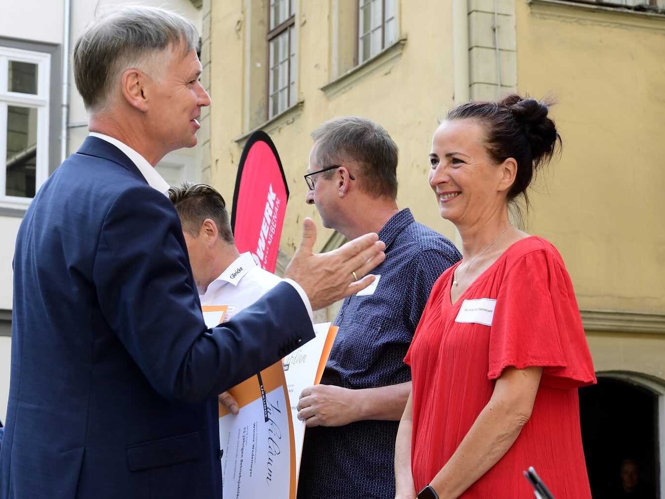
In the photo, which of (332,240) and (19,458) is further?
(332,240)

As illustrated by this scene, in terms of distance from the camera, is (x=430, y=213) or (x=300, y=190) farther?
(x=300, y=190)

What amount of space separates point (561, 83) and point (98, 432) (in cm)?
813

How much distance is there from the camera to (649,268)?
31.3 ft

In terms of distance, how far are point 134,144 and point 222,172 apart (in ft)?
40.0

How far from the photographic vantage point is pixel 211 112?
1511 centimetres

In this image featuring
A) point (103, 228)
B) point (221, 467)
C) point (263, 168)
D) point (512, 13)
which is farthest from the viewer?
point (512, 13)

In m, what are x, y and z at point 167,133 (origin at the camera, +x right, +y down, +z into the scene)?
(-0.41, -0.29, 2.45)

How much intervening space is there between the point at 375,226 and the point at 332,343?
55 cm

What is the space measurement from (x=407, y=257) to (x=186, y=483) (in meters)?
1.47

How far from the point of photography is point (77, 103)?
15629 millimetres

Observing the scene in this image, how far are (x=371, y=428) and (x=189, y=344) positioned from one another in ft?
4.51

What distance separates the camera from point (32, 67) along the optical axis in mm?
15417

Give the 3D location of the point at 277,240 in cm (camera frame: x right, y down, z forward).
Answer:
(-31, -5, 554)

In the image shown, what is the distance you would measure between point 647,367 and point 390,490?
702 centimetres

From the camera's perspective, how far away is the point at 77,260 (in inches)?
83.2

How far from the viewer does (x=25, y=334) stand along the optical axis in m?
2.24

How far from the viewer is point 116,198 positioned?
2.13 metres

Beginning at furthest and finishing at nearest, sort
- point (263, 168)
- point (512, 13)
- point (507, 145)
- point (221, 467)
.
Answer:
point (512, 13)
point (263, 168)
point (507, 145)
point (221, 467)

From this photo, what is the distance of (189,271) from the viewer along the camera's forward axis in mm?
2240

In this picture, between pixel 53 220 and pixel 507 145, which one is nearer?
pixel 53 220

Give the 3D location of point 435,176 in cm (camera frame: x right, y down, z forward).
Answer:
(32, -23, 307)

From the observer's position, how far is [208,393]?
2124 mm
